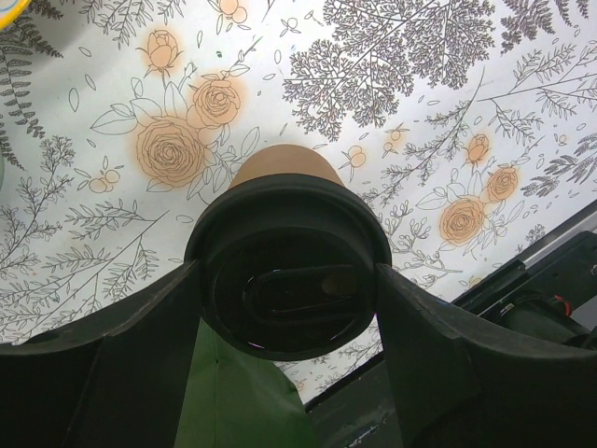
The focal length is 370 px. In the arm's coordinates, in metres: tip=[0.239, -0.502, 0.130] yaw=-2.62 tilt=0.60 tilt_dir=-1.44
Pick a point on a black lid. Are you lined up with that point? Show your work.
Black lid: at (289, 246)
Going straight down, the gripper lands at: (287, 271)
Gap right in the picture ≈ -0.002 m
Gap up in the picture ≈ 0.015 m
Picture right, in the arm's axes = (cos(yaw), sin(yaw)) = (cos(-2.62), sin(-2.62)) = (-0.867, -0.498)
Picture up, in the arm's axes = (-sin(yaw), cos(yaw)) = (0.498, -0.867)
Move = gap right * picture right + gap up * picture up = -0.002 * (-0.867, -0.498) + 0.015 * (0.498, -0.867) = (0.009, -0.012) m
New position = tip + move = (0.239, -0.502) + (0.009, -0.012) = (0.248, -0.514) m
Length of the move = sqrt(0.009^2 + (-0.012)^2) = 0.015 m
Lined up (within 0.02 m)? 0.015 < 0.02, so yes
